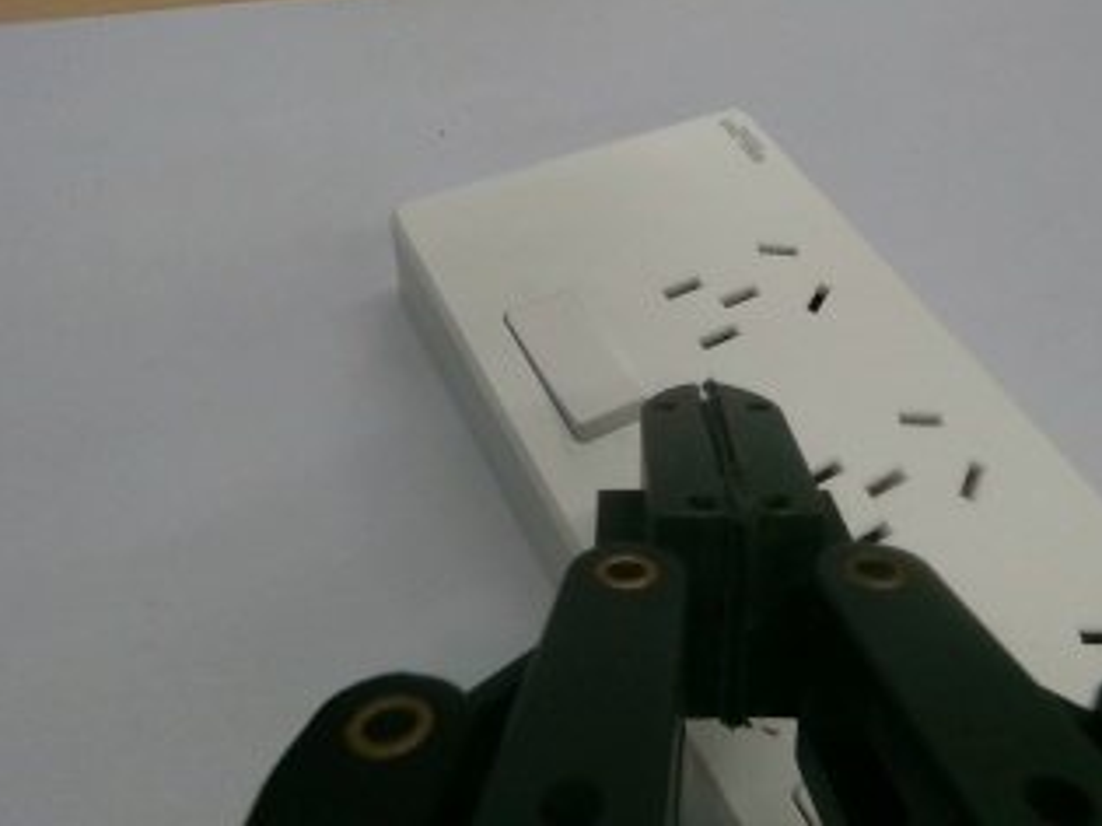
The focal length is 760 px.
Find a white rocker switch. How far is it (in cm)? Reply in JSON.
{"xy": [578, 358], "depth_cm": 13.2}
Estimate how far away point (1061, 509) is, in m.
0.130
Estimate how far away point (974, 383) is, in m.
0.141
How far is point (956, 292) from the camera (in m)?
0.188
